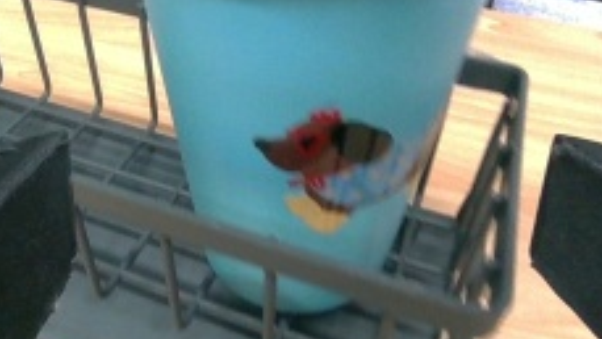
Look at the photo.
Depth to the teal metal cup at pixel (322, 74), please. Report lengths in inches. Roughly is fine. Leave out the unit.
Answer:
4
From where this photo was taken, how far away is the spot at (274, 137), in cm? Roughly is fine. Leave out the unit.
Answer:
12
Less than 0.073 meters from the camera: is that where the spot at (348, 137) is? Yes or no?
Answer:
no
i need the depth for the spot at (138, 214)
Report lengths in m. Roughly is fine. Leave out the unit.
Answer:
0.13
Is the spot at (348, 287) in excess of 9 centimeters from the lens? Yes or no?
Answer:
yes
